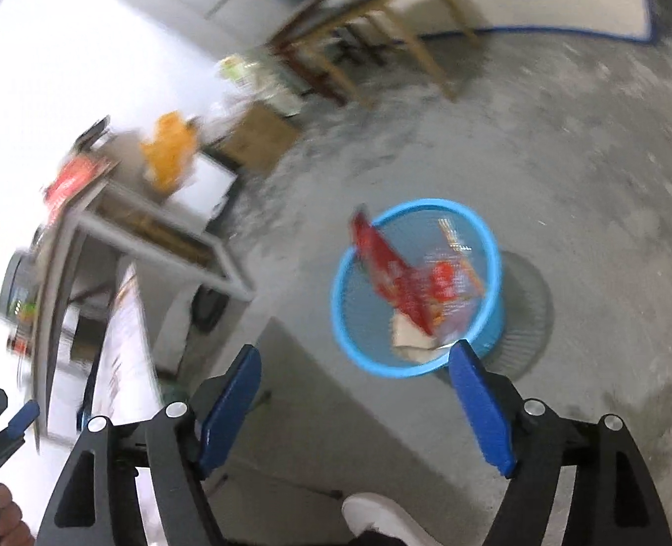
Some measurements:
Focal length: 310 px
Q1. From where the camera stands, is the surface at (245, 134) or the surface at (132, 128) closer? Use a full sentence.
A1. Checking the surface at (245, 134) against the surface at (132, 128), the one with less depth is the surface at (245, 134).

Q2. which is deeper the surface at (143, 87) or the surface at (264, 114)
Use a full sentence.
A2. Seen from the camera, of the surface at (143, 87) and the surface at (264, 114) the further one is the surface at (143, 87).

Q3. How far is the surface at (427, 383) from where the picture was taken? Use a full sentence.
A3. The surface at (427, 383) appears at a camera distance of 51.9 cm.

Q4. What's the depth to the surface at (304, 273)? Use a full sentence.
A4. In this image, the depth of the surface at (304, 273) is roughly 89.3 cm.

